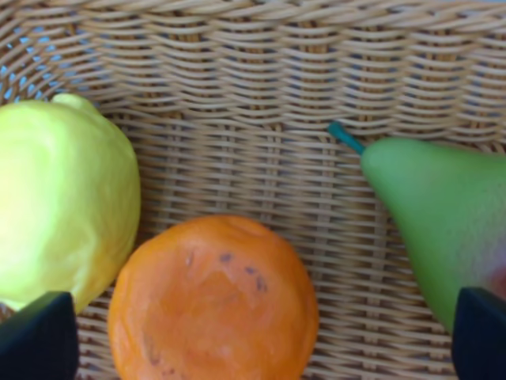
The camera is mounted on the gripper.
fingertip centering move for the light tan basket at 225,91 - 16mm to the left / 36mm up.
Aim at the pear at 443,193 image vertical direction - Up.
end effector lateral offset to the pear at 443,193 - 56mm to the right.
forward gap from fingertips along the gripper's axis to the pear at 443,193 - 42mm.
